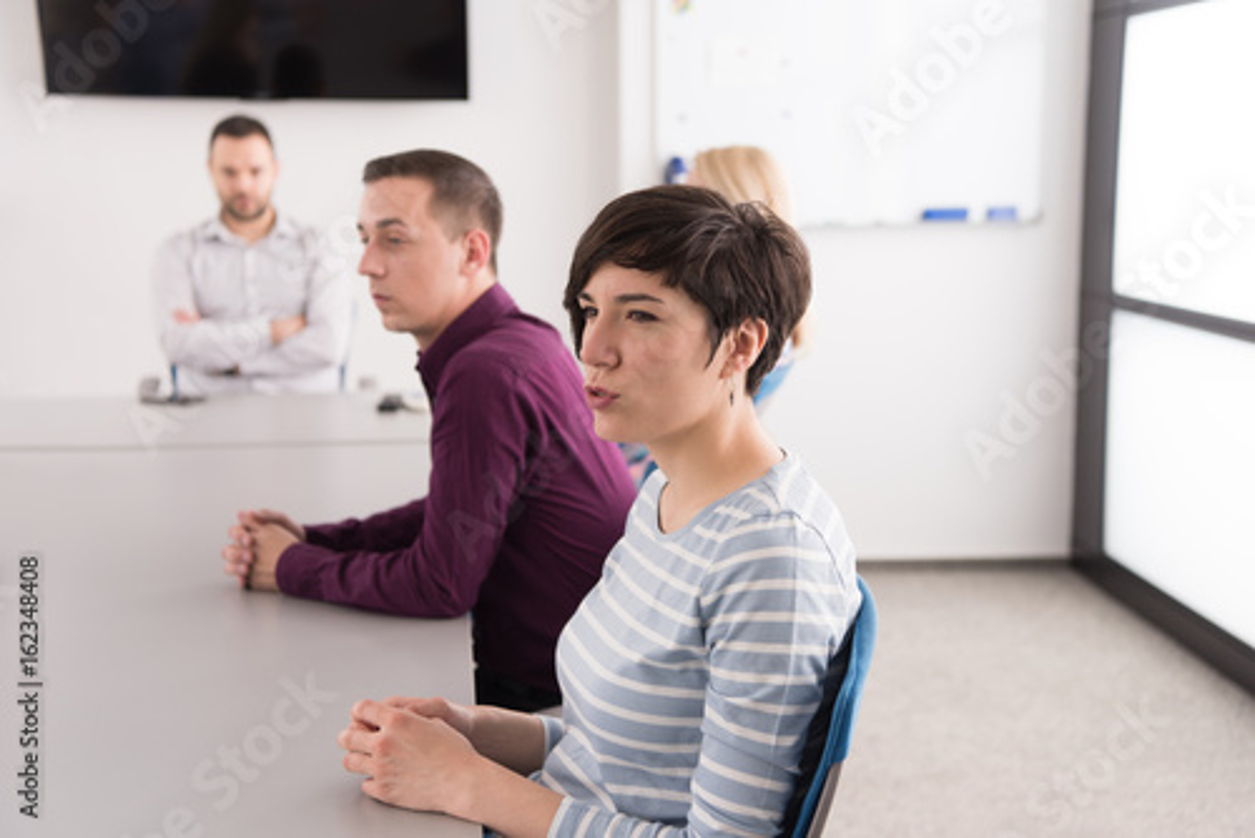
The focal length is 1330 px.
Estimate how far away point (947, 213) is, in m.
4.49
